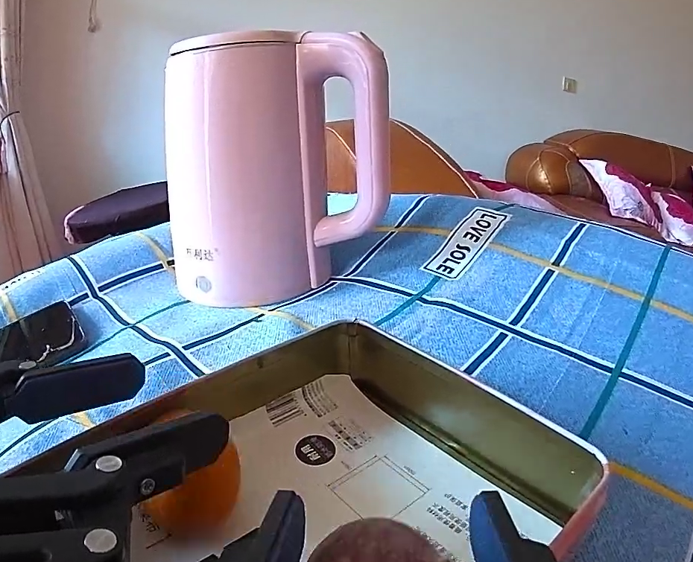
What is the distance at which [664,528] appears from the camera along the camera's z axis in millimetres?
142

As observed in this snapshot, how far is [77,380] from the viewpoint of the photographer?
0.14 metres

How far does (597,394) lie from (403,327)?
135 mm

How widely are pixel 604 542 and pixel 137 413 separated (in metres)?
0.20

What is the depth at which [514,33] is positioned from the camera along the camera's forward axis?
2145 mm

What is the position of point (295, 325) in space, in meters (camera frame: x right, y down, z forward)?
(-0.035, 0.030, 0.309)

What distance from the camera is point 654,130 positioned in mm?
2475

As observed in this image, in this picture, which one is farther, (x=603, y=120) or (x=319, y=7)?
(x=603, y=120)

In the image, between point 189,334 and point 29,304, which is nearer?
point 189,334

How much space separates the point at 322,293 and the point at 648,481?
273 millimetres

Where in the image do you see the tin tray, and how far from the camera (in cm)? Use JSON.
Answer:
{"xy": [584, 479], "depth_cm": 13.9}

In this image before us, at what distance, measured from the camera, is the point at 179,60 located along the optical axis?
12.00 inches

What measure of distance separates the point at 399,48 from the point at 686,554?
2.37 metres

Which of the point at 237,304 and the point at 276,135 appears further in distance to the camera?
the point at 237,304

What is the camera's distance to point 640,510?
0.15 meters

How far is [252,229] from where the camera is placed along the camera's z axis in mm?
339

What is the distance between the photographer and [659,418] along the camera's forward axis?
0.20 m

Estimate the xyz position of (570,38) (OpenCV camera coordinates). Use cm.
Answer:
(123.0, -151.0, 219.1)
